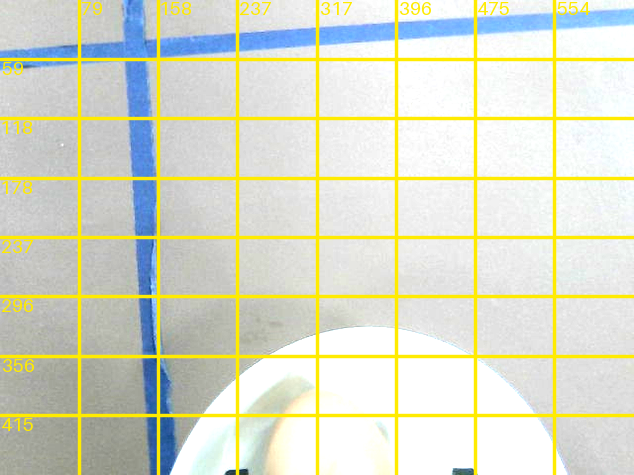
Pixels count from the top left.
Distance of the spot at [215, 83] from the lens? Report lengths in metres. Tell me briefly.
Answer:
Roughly 0.212 m from the viewpoint.
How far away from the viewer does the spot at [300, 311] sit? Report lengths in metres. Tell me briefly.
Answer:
Around 0.191 m.
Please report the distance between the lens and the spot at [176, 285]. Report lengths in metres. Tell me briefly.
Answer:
0.188 m or so.
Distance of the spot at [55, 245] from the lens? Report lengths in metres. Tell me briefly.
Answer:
The spot at [55, 245] sits about 0.187 m away.
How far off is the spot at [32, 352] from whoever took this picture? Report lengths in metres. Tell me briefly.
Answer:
Around 0.177 m.
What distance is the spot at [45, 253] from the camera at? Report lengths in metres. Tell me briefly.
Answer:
Somewhere near 0.186 m.
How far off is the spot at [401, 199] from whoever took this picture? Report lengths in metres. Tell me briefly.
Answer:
About 0.207 m from the camera.
